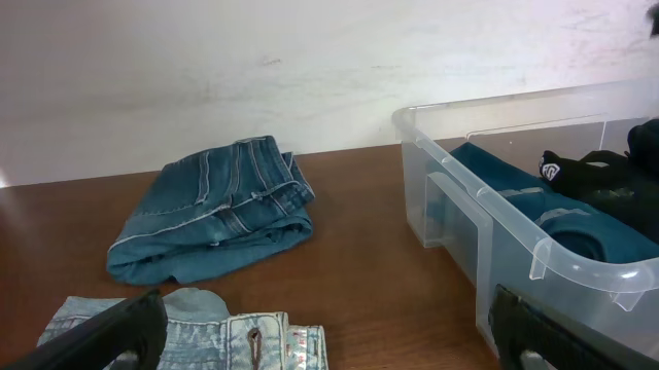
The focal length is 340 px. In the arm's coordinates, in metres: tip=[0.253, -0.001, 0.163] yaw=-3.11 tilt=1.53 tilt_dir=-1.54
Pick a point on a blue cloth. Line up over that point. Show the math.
Blue cloth: pixel (220, 216)
Going straight down, the gripper lands: below the picture
Offset right in the picture ≈ -0.130 m
Offset up in the picture ≈ 0.242 m
Picture right, in the arm's axes = (cos(yaw), sin(yaw)) = (cos(-3.11), sin(-3.11)) = (-1.000, -0.032)
Picture up, in the arm's axes = (-sin(yaw), cos(yaw)) = (0.032, -1.000)
Move = offset right × picture right + offset up × picture up = -0.130 × (-1.000, -0.032) + 0.242 × (0.032, -1.000) = (0.138, -0.238) m
New position = tip + move = (0.253, -0.001) + (0.138, -0.238) = (0.391, -0.239) m
Distance to move = √(0.138² + (-0.238)²) = 0.275 m
Lined up before moving (within 0.02 m)? 0.275 ≥ 0.02, so no
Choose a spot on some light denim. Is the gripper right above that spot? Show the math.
Light denim: pixel (207, 344)
Going straight down, the gripper lands: below the picture
Offset right in the picture ≈ -0.099 m
Offset up in the picture ≈ 0.090 m
Picture right, in the arm's axes = (cos(yaw), sin(yaw)) = (cos(-3.11), sin(-3.11)) = (-1.000, -0.032)
Picture up, in the arm's axes = (-sin(yaw), cos(yaw)) = (0.032, -1.000)
Move = offset right × picture right + offset up × picture up = -0.099 × (-1.000, -0.032) + 0.090 × (0.032, -1.000) = (0.102, -0.087) m
New position = tip + move = (0.253, -0.001) + (0.102, -0.087) = (0.355, -0.088) m
Distance to move = √(0.102² + (-0.087)²) = 0.134 m
Lined up (within 0.02 m)? 0.134 ≥ 0.02, so no
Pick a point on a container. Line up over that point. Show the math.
Container: pixel (573, 121)
Going straight down, the gripper lands: below the picture
Offset right in the picture ≈ 0.295 m
Offset up in the picture ≈ 0.330 m
Picture right, in the arm's axes = (cos(yaw), sin(yaw)) = (cos(-3.11), sin(-3.11)) = (-1.000, -0.032)
Picture up, in the arm's axes = (-sin(yaw), cos(yaw)) = (0.032, -1.000)
Move = offset right × picture right + offset up × picture up = 0.295 × (-1.000, -0.032) + 0.330 × (0.032, -1.000) = (-0.284, -0.339) m
New position = tip + move = (0.253, -0.001) + (-0.284, -0.339) = (-0.031, -0.340) m
Distance to move = √((-0.284)² + (-0.339)²) = 0.442 m
Lined up before moving (within 0.02 m)? 0.442 ≥ 0.02, so no
